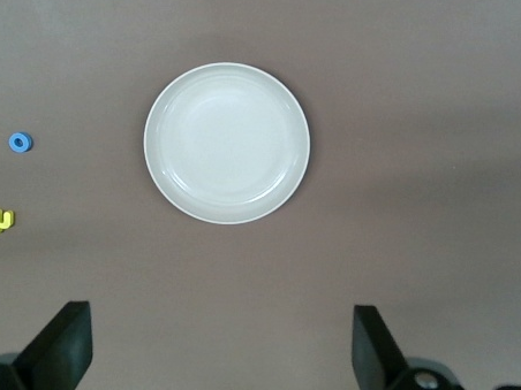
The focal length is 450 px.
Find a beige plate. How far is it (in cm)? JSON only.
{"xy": [226, 143], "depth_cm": 55.3}
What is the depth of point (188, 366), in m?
0.634
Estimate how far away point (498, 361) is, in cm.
62.2
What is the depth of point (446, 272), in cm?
59.2
